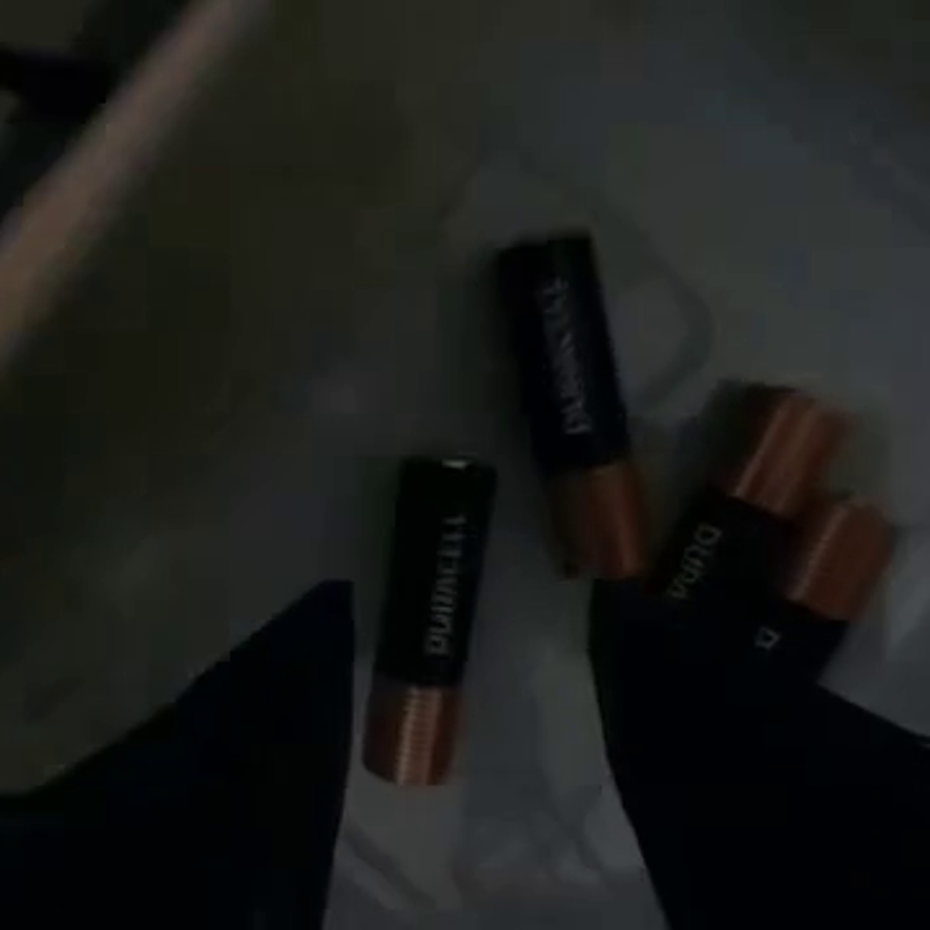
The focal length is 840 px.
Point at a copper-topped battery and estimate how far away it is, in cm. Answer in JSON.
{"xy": [846, 546], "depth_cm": 11.7}
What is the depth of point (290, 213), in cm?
12.6
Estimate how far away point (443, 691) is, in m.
0.127
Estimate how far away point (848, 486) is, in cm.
12.5
